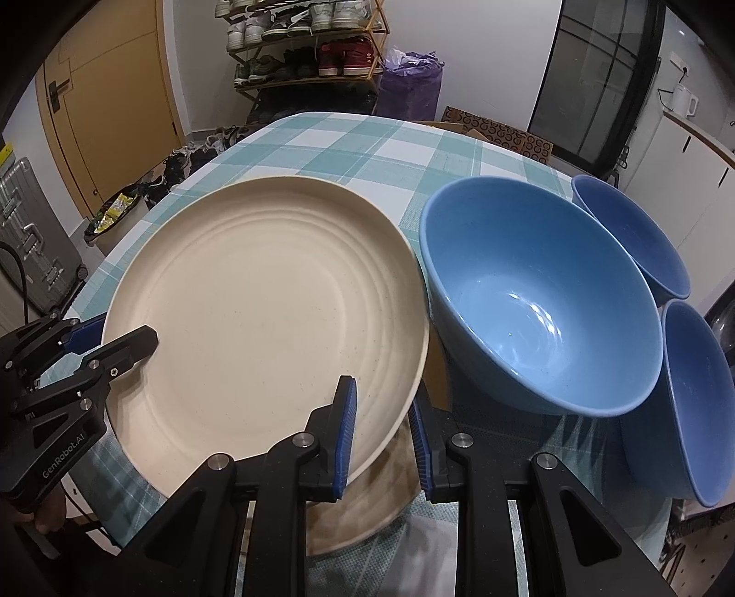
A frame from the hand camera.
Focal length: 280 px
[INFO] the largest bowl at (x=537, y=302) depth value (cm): 20.3
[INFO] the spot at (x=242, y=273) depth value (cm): 16.0
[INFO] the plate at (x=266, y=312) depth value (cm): 15.1
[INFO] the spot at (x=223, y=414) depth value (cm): 12.5
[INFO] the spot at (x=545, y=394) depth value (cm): 8.5
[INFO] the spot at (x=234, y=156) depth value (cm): 34.6
